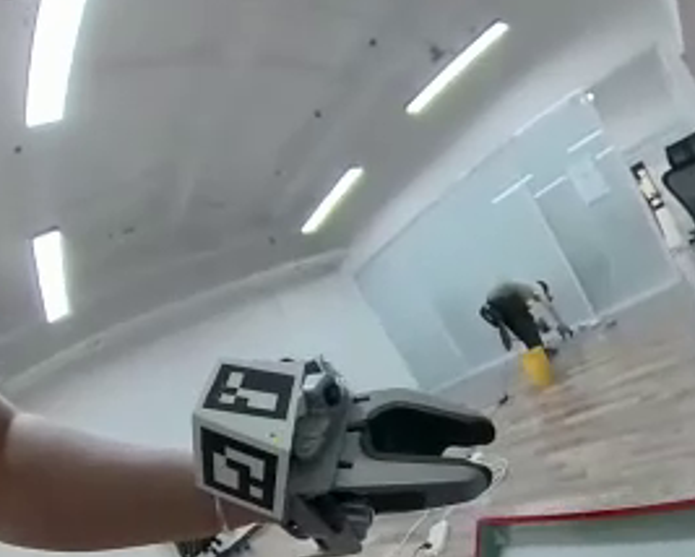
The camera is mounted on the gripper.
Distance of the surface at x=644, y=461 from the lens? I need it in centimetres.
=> Approx. 107.9 centimetres.
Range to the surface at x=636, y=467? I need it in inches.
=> Approx. 42.7 inches.
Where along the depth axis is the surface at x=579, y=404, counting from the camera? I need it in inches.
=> Approx. 79.6 inches.
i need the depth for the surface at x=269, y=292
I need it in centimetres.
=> Approx. 607.6 centimetres.
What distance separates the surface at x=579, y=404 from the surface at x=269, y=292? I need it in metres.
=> Approx. 4.794 metres.
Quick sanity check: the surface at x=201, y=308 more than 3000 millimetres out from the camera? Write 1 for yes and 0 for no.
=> 1
